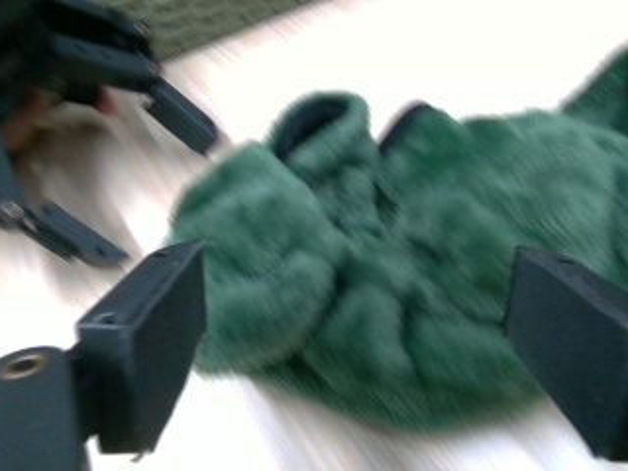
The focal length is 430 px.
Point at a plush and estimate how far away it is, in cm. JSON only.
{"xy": [362, 230], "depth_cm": 17.8}
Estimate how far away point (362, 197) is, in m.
0.183
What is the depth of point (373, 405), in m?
0.153
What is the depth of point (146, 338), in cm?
6.3
